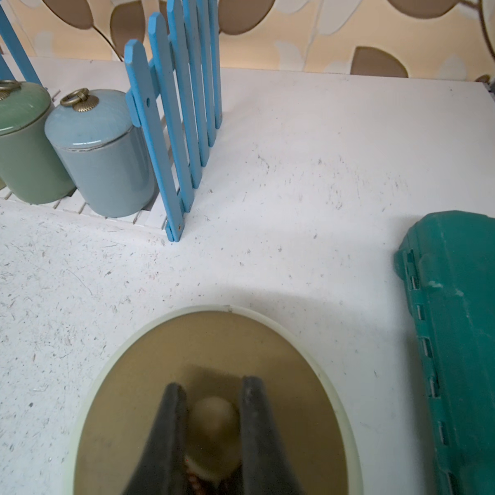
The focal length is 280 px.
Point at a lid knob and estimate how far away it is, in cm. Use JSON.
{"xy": [79, 98], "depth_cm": 22.6}
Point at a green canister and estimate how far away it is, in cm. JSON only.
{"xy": [2, 117], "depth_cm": 23.9}
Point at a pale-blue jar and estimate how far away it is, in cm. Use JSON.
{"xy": [93, 135], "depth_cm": 22.1}
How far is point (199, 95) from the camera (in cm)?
29.5
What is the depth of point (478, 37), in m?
0.42
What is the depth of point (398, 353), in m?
0.23
